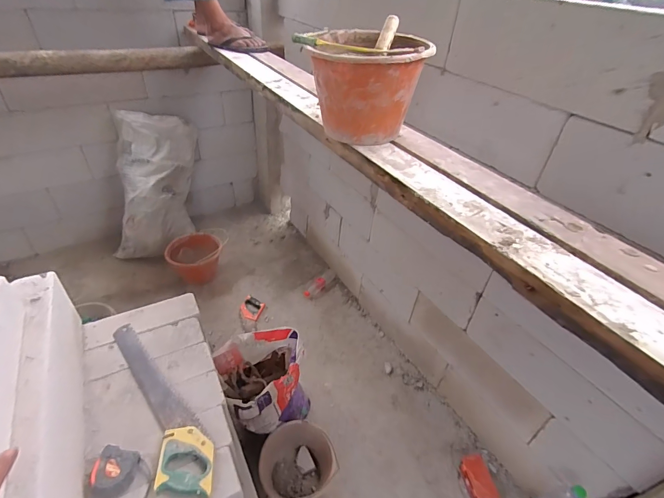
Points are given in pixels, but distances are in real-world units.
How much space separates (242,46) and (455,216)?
124.6 cm

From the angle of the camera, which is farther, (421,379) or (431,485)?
(421,379)

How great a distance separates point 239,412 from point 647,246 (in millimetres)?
1166

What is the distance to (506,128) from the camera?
0.950 m

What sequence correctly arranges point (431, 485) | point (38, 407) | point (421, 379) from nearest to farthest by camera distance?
point (38, 407)
point (431, 485)
point (421, 379)

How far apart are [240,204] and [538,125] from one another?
207.4 cm

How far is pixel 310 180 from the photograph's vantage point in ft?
6.732

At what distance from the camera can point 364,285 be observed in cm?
185.2

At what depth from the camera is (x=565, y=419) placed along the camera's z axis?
41.57 inches

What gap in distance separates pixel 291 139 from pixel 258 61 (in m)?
0.813

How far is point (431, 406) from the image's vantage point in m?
1.511

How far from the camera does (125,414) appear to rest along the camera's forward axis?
33.05 inches

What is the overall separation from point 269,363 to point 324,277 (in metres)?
0.753

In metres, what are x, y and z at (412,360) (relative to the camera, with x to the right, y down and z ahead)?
(0.377, 0.520, 1.656)

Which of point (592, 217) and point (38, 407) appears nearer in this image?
point (38, 407)

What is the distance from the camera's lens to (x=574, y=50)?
760 millimetres

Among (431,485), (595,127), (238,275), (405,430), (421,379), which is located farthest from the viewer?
(238,275)

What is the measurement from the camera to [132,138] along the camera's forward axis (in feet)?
6.074

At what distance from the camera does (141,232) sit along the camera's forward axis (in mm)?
2007

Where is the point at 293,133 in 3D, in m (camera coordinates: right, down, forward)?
(-0.223, -0.674, 2.065)

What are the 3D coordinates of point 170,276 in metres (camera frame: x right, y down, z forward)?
(-0.944, 0.162, 2.073)

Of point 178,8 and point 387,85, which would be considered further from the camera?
point 178,8

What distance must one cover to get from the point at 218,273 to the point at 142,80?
1.073m
